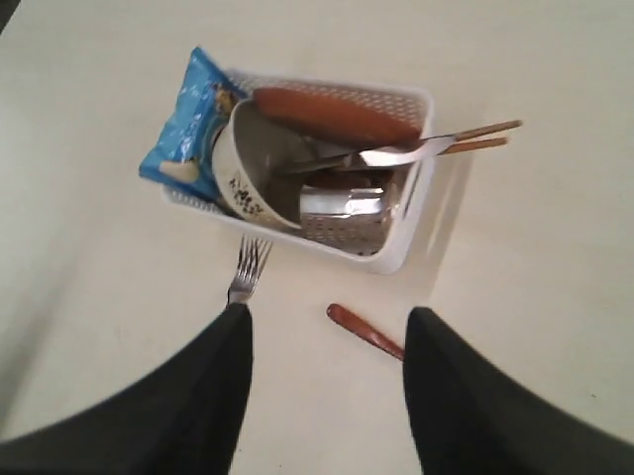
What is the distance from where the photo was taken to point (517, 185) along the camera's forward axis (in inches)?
16.49

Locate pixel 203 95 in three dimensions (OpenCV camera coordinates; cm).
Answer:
(-9.4, -10.3, 40.8)

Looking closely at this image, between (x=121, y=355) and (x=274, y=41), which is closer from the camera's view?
(x=121, y=355)

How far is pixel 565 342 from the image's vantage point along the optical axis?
1.205 feet

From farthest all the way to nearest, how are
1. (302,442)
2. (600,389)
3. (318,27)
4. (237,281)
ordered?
(318,27) > (237,281) > (302,442) > (600,389)

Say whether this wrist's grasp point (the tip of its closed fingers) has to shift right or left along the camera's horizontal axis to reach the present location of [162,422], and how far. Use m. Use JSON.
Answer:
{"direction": "left", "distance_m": 0.022}

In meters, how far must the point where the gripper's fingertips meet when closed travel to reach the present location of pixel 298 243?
0.250

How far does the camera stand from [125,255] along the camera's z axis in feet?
1.759

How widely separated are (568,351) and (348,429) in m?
0.179

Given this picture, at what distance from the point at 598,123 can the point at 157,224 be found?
43.8cm

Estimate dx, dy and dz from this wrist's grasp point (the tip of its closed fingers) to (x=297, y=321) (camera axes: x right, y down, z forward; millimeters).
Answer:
(-18, 60, 323)

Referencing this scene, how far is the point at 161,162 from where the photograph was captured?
0.388 metres

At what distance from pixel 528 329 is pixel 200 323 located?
29.4 centimetres

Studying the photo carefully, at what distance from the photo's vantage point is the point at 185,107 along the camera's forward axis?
406 millimetres

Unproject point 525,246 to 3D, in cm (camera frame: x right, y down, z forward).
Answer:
(17.0, 2.3, 40.0)

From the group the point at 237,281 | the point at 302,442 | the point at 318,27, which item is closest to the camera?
the point at 302,442

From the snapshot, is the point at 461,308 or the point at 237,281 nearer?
the point at 461,308

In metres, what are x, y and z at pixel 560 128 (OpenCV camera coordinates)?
(0.210, -0.078, 0.423)

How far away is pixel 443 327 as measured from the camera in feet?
0.338

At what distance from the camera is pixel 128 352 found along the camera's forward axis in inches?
19.45

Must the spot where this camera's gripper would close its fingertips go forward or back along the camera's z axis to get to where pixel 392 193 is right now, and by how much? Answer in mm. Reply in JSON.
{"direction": "forward", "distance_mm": 260}

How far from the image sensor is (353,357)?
41.6 cm

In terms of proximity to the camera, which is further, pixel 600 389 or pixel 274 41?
pixel 274 41

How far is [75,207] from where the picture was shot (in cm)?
58.7

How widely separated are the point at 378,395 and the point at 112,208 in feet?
1.204

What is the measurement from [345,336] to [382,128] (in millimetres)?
181

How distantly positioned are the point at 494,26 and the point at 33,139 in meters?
0.585
